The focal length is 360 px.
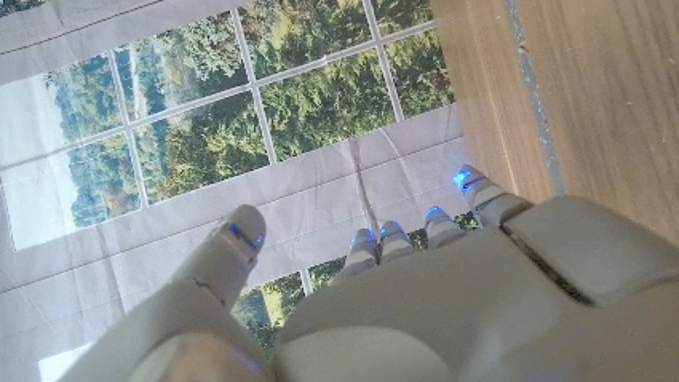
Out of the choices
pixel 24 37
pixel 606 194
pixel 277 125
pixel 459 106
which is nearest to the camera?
pixel 606 194

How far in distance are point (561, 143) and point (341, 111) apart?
34.4cm

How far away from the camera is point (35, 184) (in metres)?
0.59

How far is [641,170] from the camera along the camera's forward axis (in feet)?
0.50

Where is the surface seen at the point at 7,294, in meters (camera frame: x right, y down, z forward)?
(-0.460, 0.131, 0.584)

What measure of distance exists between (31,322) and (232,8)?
498 mm

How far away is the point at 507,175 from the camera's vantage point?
34.9 cm

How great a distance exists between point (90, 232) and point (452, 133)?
539mm

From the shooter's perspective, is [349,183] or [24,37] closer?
[349,183]

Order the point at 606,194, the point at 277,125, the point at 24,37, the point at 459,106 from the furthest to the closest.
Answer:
the point at 24,37 → the point at 277,125 → the point at 459,106 → the point at 606,194

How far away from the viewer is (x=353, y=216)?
51.9 centimetres

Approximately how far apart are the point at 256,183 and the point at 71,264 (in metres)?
0.28

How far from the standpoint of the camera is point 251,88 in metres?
0.55

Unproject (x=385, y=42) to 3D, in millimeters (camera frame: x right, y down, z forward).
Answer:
(71, -204, 515)

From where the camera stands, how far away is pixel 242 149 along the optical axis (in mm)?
544

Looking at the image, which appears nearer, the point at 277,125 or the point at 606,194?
the point at 606,194

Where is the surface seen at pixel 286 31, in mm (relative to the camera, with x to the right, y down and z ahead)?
(-75, -221, 537)

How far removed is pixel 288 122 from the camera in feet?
1.76

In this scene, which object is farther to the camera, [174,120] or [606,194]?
[174,120]

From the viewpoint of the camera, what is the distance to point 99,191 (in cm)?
57.2

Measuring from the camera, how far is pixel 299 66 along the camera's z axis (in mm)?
536

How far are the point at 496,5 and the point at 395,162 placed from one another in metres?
0.27

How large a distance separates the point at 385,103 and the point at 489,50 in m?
0.22
